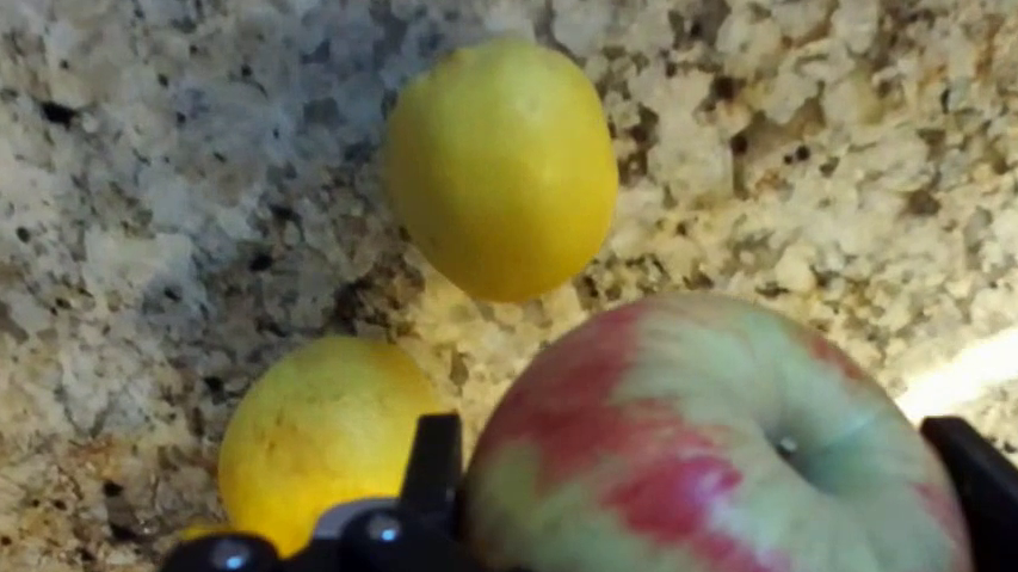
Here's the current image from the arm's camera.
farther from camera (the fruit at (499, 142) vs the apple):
the fruit
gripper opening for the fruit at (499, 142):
2.1 inches
